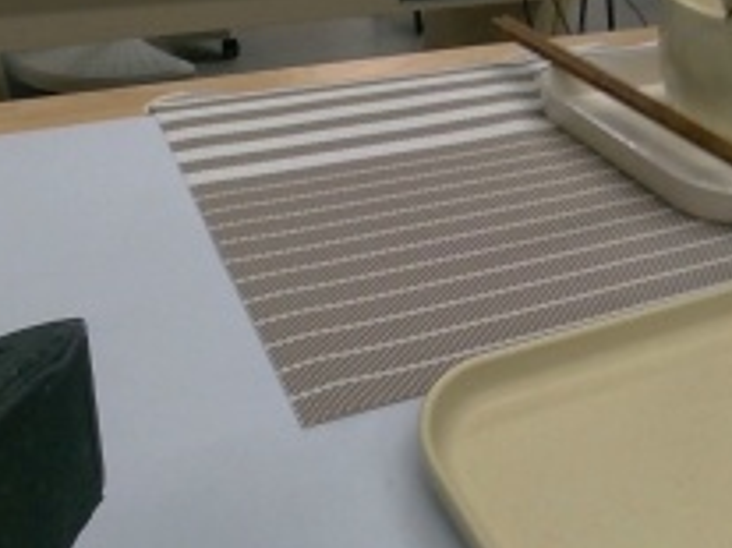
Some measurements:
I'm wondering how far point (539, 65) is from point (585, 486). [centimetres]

32.6

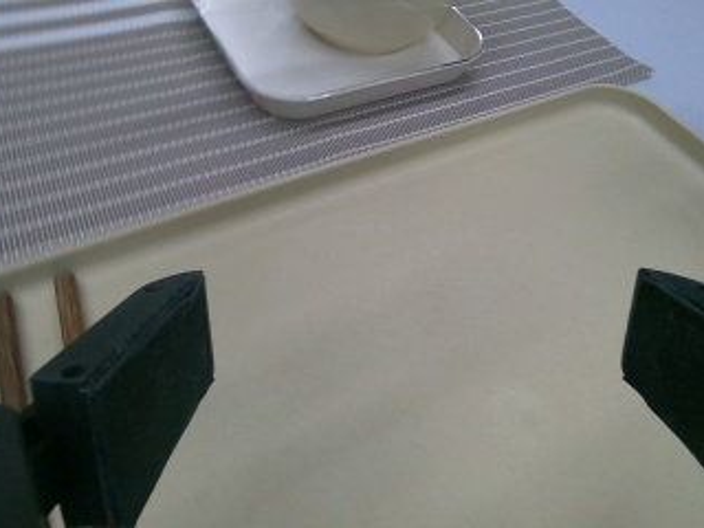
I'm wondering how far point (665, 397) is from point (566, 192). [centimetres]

17.8

